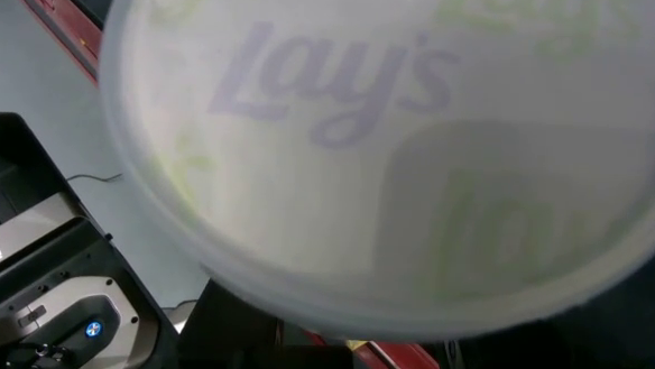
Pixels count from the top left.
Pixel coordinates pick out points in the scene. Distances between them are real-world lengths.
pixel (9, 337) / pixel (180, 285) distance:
0.857 meters
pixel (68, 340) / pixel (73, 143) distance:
1.347 meters
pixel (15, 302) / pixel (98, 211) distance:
1.052 meters
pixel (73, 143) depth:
1.467 meters
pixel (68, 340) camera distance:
0.401 meters
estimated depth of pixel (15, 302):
0.414 meters
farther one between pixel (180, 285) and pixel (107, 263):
pixel (180, 285)
